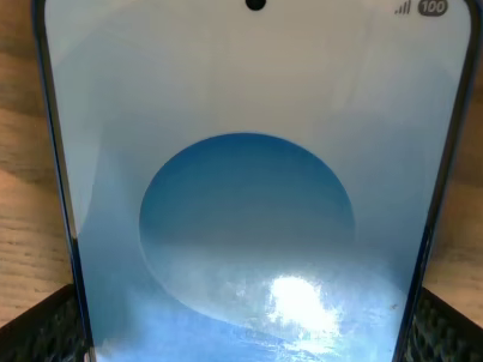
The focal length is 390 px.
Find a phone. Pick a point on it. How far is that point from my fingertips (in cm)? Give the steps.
Where the fingertips would meet: at (244, 308), depth ≈ 9.5 cm
Phone: at (258, 84), depth ≈ 6.6 cm
Ahead = object depth − fingertip depth = 6.6 − 9.5 = -2.9 cm
Right of the fingertips ≈ 0.3 cm
Down from the fingertips ≈ -4.8 cm
Straight-line distance = √(ahead² + right² + down²) = √((-2.9)² + 0.3² + (-4.8)²) = 5.6 cm
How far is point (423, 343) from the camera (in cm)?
8.2
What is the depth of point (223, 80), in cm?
6.6
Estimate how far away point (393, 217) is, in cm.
7.5
